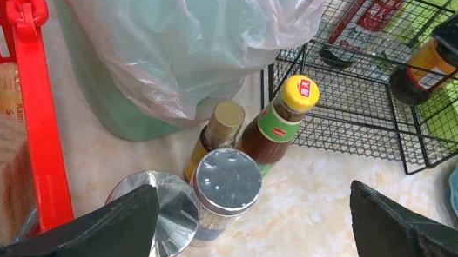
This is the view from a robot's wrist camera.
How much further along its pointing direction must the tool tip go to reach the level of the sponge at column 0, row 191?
About 43mm.
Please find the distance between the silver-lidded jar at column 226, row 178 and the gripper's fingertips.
The fingertips are 135mm from the silver-lidded jar at column 226, row 178.
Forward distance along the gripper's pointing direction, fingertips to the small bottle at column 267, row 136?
145mm forward.
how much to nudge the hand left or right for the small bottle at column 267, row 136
That's 15mm to the right.
